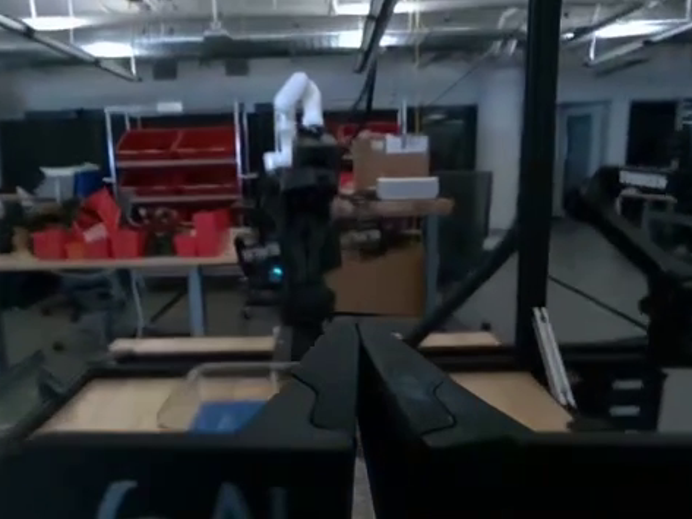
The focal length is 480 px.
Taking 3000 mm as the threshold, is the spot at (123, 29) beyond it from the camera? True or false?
True
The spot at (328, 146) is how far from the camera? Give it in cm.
60.8 cm
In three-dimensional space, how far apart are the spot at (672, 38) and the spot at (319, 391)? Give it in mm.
6403 mm
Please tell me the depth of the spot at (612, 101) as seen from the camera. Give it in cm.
516.0 cm
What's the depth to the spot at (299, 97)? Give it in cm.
230.0 cm
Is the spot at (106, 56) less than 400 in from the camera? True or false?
True
